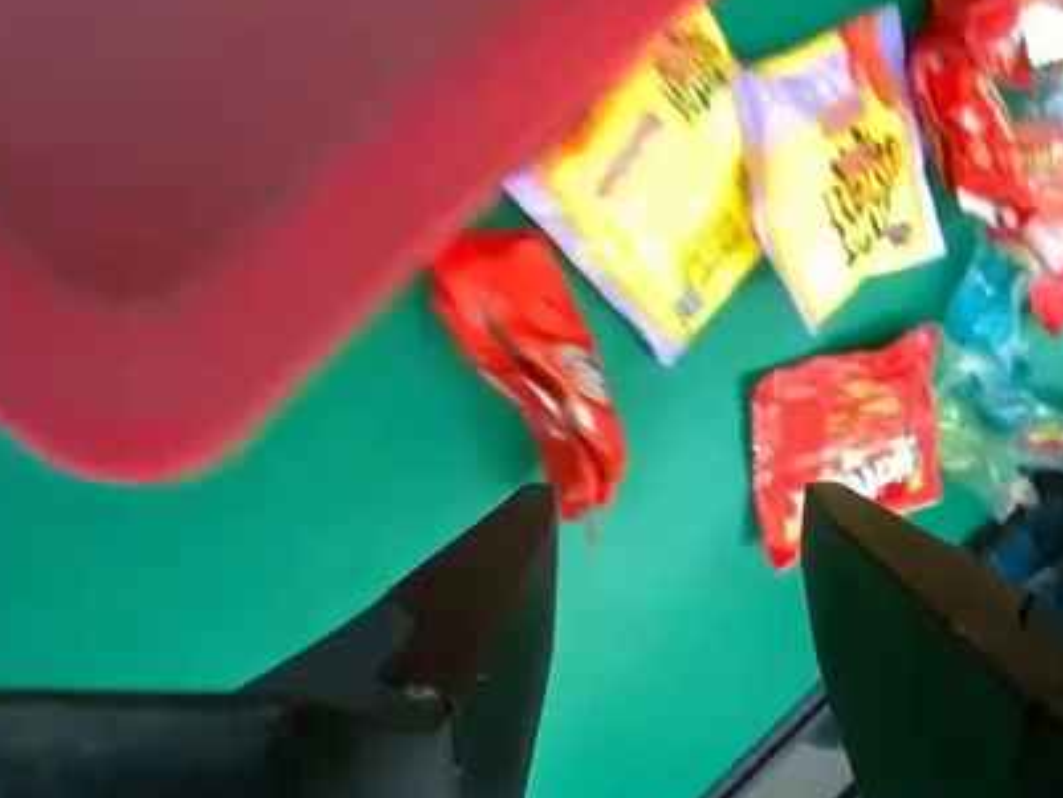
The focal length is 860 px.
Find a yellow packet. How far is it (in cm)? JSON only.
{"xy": [841, 197], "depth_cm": 25.2}
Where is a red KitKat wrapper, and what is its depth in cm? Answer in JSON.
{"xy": [841, 406], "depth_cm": 30.2}
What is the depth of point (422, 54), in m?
0.20
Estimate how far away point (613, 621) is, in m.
0.29
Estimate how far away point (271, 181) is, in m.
0.19
